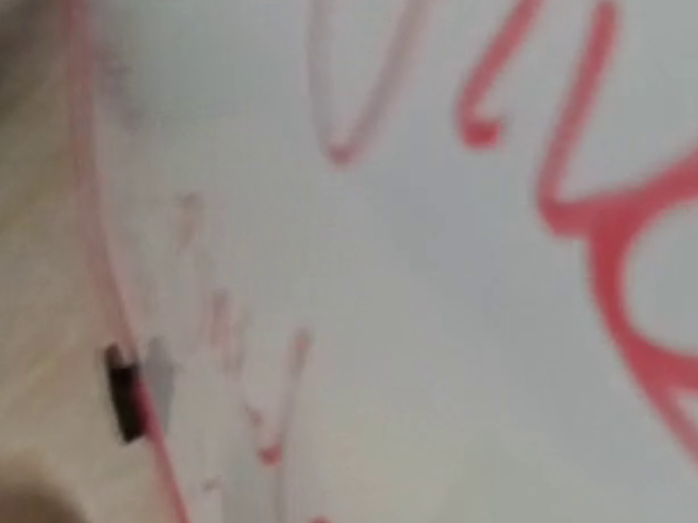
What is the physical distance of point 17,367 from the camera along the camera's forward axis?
444 mm

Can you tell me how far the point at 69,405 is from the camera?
1.346ft

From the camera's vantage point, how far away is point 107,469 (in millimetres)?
376

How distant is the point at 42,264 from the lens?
481 mm

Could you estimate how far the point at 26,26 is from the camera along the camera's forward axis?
0.66 m

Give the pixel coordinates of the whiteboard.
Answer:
(646, 1)

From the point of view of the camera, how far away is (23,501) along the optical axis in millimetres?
391

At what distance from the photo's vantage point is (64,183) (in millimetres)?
514
